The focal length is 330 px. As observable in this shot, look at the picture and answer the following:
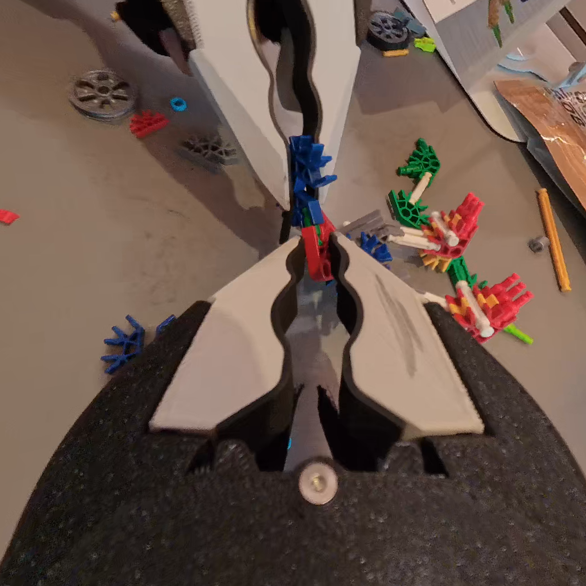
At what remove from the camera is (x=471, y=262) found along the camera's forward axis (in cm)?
21.6

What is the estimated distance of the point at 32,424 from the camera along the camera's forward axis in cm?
15.7

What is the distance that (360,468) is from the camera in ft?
0.55

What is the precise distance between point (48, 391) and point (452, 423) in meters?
0.17

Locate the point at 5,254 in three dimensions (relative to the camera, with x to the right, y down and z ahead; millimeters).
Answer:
(-141, -20, 177)

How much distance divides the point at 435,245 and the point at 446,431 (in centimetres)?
14.5

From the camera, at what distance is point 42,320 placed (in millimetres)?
170

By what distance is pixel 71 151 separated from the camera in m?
0.20

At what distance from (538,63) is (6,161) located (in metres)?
0.44

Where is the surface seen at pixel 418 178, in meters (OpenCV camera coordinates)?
(0.094, -0.085, 0.231)

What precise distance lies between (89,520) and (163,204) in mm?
172

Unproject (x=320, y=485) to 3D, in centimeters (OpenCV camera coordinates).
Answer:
(0.5, 3.1, 5.5)

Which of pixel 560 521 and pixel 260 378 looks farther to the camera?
pixel 260 378

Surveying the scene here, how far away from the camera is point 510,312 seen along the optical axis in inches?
6.18

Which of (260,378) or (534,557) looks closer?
(534,557)

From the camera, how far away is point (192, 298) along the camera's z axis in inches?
7.22

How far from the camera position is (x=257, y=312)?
0.305 ft

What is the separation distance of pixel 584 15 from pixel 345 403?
573mm

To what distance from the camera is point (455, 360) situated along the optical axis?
75 mm

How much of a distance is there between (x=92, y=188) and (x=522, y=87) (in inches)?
13.90
